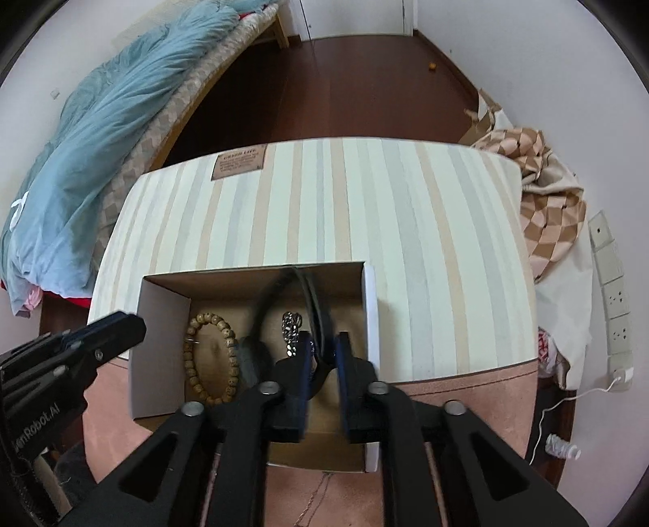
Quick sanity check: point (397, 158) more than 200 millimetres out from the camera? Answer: yep
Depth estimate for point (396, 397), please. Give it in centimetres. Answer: about 7.2 centimetres
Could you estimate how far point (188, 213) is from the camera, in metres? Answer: about 0.270 metres
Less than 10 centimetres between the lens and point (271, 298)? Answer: nope
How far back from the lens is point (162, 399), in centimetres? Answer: about 16.3 centimetres
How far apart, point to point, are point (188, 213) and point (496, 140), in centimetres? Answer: about 66.8 centimetres
